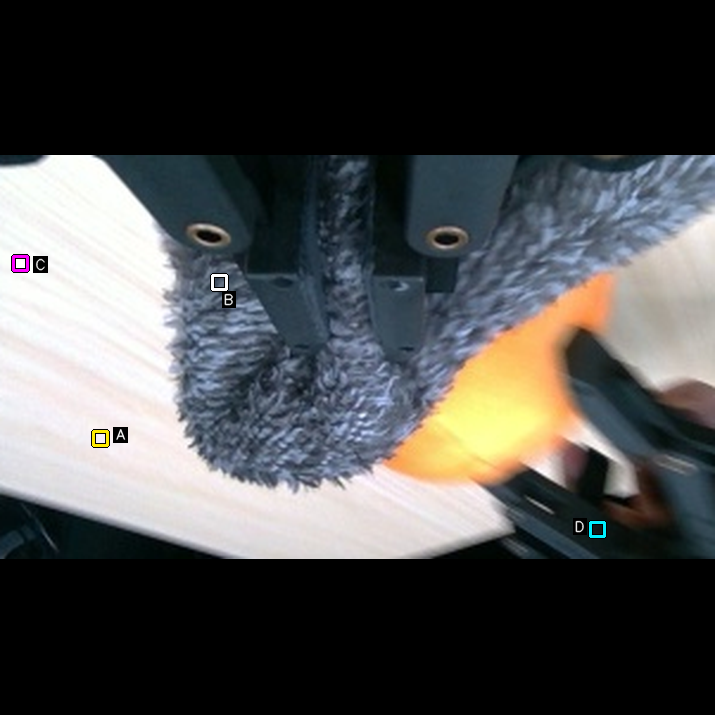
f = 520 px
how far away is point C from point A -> Roughly 169 mm.
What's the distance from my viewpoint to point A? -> It's roughly 397 mm from the lens.
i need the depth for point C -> That's 268 mm.
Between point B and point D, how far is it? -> Just about 164 mm.
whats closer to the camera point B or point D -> Point B is closer.
